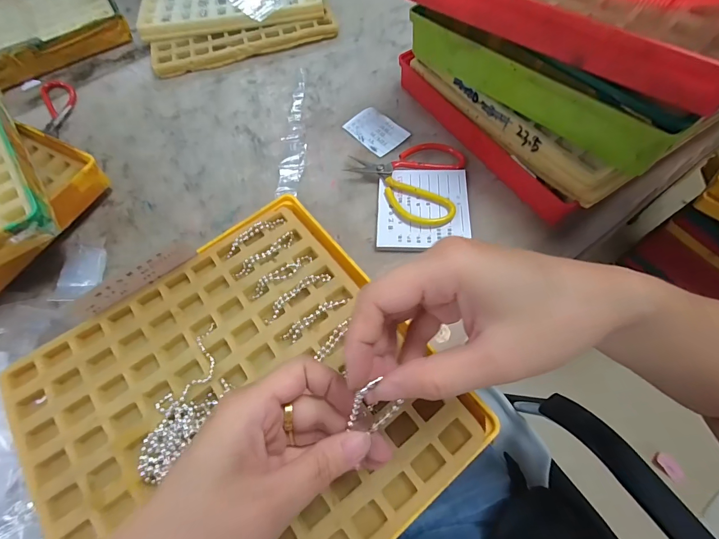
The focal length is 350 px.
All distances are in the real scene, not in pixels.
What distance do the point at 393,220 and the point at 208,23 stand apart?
0.41 meters

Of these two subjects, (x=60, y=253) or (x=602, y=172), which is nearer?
(x=602, y=172)

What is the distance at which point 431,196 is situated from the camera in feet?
1.18

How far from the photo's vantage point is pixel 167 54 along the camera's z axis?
18.84 inches

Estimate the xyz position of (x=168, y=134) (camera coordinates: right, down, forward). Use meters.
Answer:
(-0.239, -0.169, 0.437)

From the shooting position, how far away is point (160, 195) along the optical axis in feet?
1.29

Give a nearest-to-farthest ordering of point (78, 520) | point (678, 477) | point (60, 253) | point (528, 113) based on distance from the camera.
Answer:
1. point (78, 520)
2. point (528, 113)
3. point (60, 253)
4. point (678, 477)

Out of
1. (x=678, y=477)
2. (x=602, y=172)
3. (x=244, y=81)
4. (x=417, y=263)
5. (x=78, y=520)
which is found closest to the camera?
(x=417, y=263)

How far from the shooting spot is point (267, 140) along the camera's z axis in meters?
0.42

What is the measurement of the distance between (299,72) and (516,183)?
321 millimetres

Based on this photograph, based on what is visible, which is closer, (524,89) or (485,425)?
(485,425)

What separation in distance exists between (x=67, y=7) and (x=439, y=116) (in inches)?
23.34

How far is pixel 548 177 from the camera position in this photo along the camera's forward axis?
32.4cm

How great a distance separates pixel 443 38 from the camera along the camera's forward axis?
0.34 m

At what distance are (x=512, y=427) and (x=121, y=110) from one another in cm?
72.2

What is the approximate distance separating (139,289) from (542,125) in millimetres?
383

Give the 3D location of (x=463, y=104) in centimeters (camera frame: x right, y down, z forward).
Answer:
(11.1, -17.6, 37.2)

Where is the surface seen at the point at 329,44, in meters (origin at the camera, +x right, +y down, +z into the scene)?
(-0.042, -0.317, 0.492)

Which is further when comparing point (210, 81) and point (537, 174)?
point (210, 81)

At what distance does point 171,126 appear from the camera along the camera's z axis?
443 mm

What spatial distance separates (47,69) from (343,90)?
42.1 centimetres

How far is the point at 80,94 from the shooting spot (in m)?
0.47

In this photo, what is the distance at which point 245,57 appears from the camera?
19.19 inches
